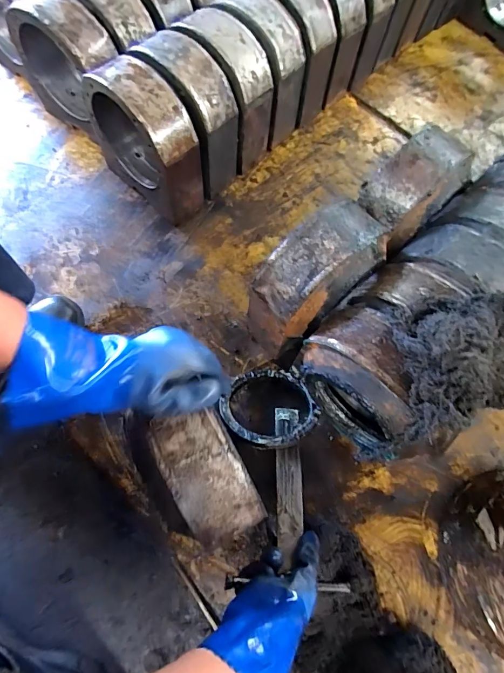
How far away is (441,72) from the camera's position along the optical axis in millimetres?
1013

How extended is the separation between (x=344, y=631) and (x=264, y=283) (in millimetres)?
510

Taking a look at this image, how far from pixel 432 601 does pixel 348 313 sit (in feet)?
1.512

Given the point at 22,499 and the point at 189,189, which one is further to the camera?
the point at 189,189

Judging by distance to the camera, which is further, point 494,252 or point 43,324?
point 494,252

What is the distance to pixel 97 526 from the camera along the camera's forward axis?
0.599 meters

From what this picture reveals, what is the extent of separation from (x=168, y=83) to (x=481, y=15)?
0.977 m

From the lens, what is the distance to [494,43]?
1.056 meters

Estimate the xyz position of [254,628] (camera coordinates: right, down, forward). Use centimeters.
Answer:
(0.2, 29.4, 38.3)

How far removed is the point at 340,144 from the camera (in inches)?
35.84

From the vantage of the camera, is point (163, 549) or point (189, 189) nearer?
point (163, 549)

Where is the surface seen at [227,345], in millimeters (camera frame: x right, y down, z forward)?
(-46, 17, 717)

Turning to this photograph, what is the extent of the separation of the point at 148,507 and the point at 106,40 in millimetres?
833

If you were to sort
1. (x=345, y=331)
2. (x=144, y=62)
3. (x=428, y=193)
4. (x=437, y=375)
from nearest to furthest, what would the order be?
(x=437, y=375), (x=345, y=331), (x=428, y=193), (x=144, y=62)

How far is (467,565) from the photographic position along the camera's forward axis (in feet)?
1.724

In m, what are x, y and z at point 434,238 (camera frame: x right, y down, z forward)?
(0.269, -0.144, 0.561)

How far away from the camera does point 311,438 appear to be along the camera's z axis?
659 millimetres

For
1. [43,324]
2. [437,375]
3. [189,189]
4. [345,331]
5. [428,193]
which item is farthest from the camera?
[189,189]

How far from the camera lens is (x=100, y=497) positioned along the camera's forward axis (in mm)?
610

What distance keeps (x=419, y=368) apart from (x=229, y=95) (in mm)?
587

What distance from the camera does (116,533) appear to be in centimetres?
59.8

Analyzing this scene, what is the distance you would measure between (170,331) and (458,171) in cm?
49.3

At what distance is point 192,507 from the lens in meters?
0.402
